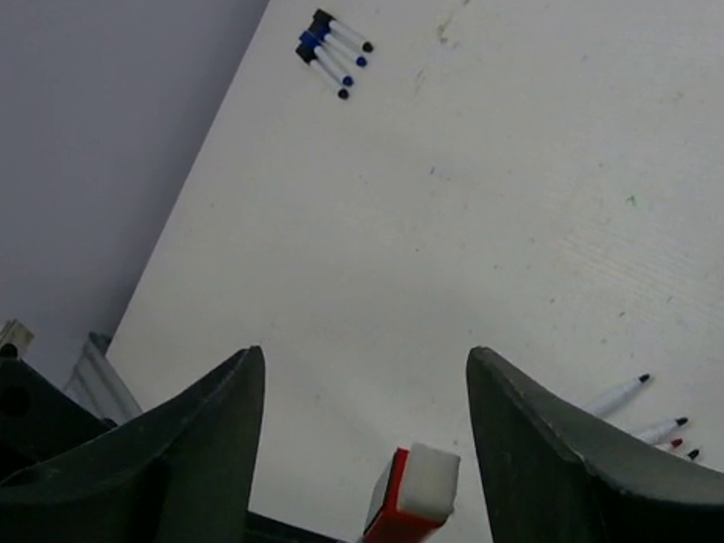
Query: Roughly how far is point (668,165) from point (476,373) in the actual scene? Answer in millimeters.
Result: It's about 273mm.
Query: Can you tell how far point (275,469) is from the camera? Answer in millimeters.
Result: It's roughly 503mm from the lens.
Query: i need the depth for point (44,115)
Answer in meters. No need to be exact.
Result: It's roughly 0.65m from the lens.
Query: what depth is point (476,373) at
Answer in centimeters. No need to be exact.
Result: Around 14cm.
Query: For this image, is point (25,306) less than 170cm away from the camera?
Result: yes
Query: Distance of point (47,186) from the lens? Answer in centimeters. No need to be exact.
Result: I'd say 68cm.
